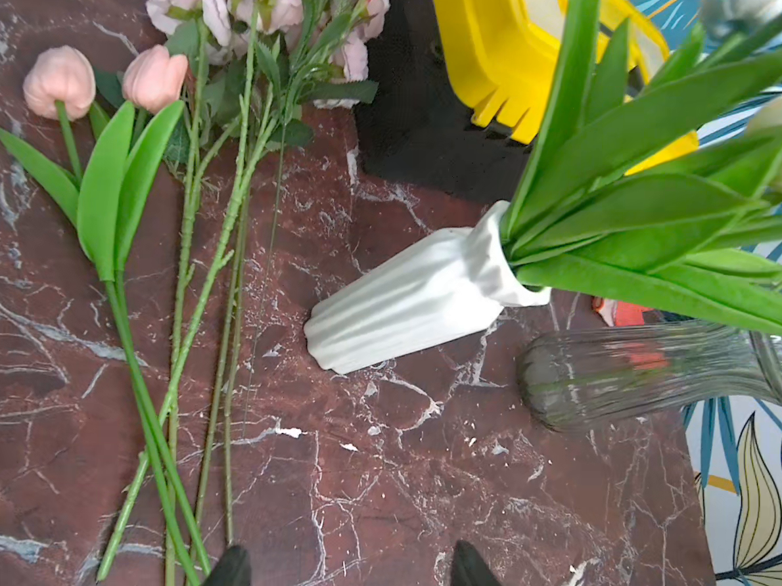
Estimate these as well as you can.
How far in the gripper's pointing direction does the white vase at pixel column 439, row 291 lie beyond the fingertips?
About 15.5 cm along the axis.

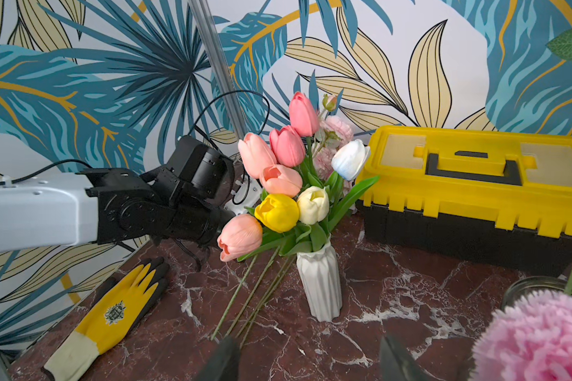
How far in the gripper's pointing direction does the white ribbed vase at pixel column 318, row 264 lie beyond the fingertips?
About 24.0 cm along the axis.

